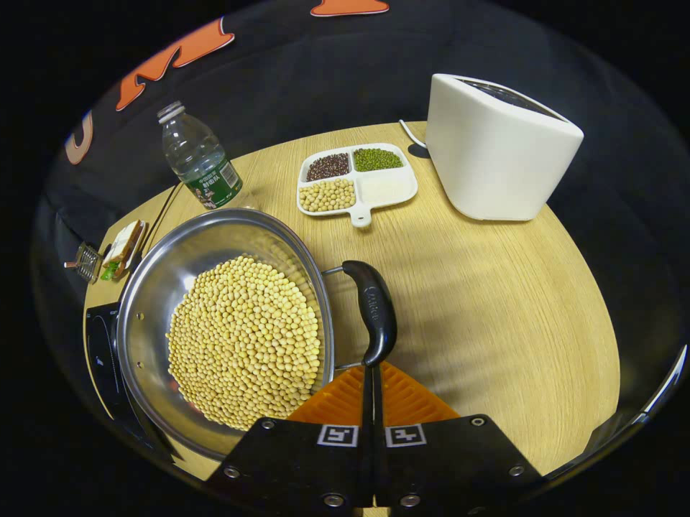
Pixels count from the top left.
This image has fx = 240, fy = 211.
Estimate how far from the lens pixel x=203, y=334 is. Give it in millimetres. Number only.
221
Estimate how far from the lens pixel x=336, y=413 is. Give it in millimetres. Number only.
77
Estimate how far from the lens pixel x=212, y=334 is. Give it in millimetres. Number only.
218
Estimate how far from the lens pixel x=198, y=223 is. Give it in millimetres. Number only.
230
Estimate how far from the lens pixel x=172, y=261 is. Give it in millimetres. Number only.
240
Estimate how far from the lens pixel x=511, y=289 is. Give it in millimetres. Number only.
191
